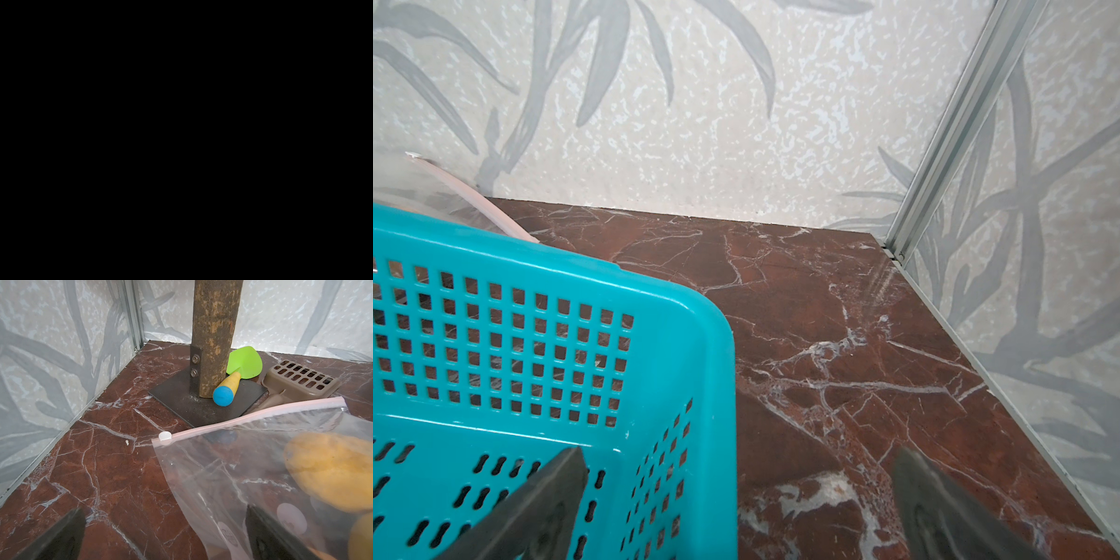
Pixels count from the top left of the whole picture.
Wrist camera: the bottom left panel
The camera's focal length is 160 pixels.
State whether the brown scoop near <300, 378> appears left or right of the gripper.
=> right
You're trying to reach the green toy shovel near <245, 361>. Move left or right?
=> right
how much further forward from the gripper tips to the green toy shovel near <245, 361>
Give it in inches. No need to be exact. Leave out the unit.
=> 11
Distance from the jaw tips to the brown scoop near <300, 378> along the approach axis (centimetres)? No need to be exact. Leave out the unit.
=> 19
